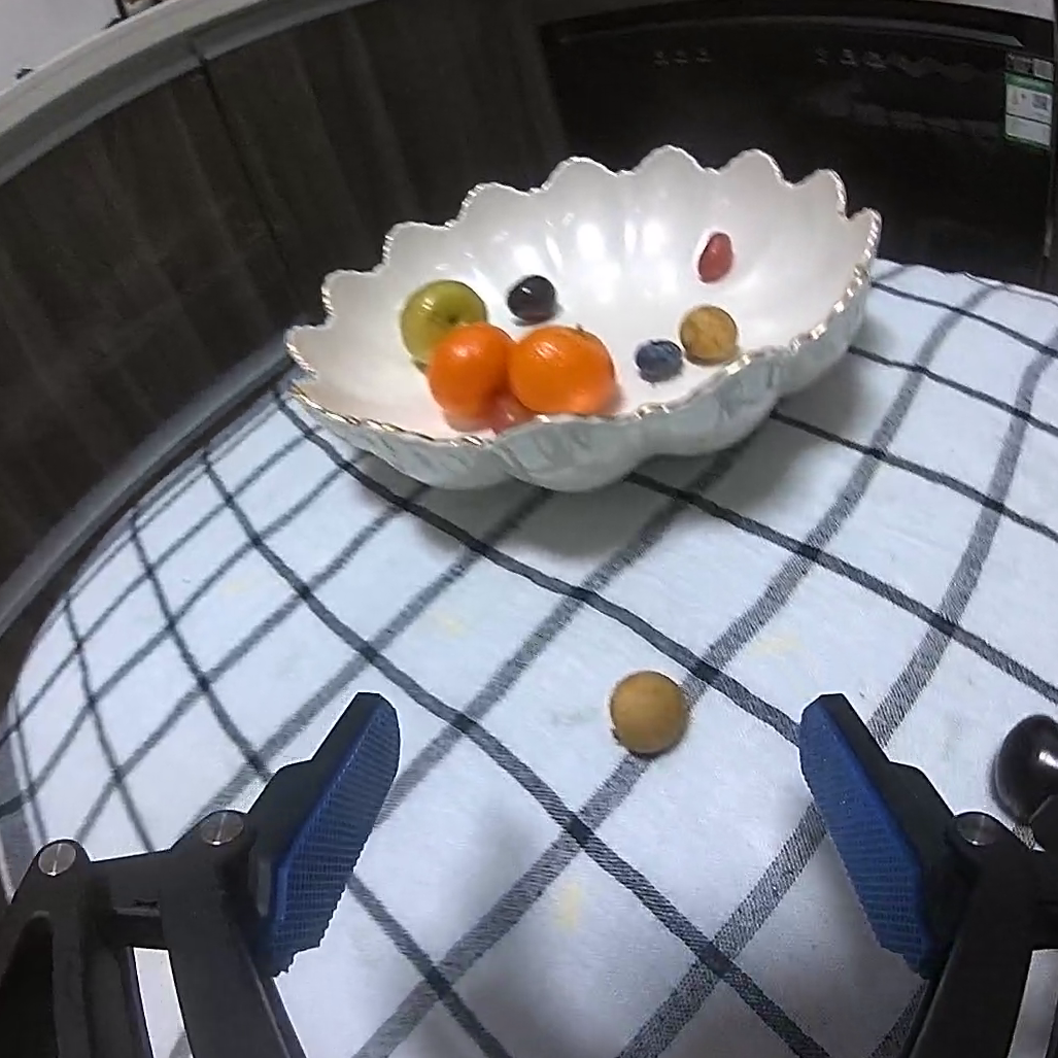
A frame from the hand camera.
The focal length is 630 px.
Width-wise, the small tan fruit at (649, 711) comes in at 2.3 cm.
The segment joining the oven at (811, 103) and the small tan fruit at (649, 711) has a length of 61.4 cm.
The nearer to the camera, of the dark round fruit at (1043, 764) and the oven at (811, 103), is the dark round fruit.
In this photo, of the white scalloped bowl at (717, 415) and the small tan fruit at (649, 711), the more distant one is the white scalloped bowl.
